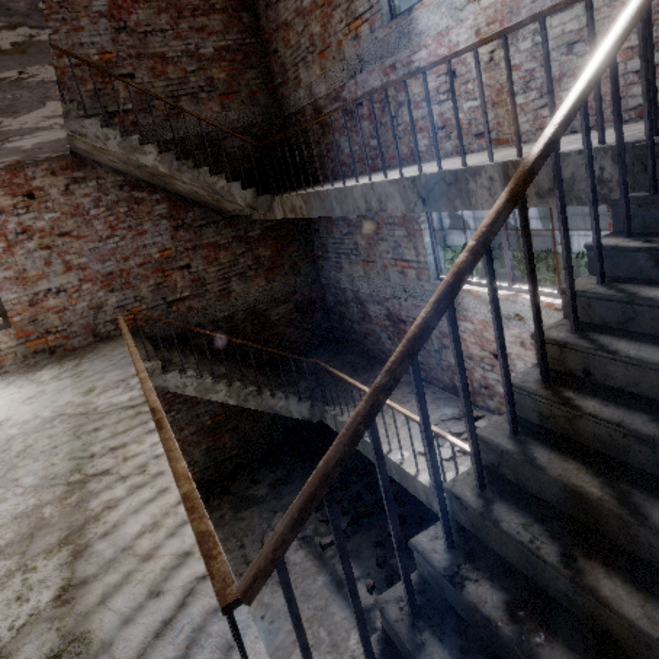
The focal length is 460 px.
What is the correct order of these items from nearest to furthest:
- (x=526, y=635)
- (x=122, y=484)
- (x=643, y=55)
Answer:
(x=526, y=635) → (x=643, y=55) → (x=122, y=484)

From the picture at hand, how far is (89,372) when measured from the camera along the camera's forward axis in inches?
264

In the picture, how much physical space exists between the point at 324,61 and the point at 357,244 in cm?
306

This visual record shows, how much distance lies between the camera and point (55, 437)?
192 inches

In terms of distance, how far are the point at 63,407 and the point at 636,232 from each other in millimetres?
5981

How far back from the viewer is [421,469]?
594cm

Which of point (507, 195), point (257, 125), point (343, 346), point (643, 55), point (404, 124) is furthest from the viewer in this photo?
point (343, 346)

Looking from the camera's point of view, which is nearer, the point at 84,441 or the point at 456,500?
the point at 456,500

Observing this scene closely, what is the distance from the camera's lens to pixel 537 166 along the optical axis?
168cm

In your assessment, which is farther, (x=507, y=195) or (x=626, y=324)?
(x=626, y=324)

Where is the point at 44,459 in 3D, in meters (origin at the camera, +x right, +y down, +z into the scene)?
(-2.75, 1.22, 4.49)

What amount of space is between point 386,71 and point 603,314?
519cm

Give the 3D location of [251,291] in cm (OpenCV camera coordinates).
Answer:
(-161, -83, 937)

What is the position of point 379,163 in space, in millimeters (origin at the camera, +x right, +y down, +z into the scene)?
(739, -2523, 6769)

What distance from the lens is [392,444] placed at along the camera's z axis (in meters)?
6.52

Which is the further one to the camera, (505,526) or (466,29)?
(466,29)

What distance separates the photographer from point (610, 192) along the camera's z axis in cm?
254

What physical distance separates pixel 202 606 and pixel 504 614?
5.45 ft

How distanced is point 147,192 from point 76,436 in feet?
16.0

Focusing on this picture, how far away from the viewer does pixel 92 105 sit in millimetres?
7309

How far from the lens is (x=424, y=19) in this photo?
199 inches

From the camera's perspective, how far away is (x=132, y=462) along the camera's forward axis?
4092 millimetres

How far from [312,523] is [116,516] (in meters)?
5.17
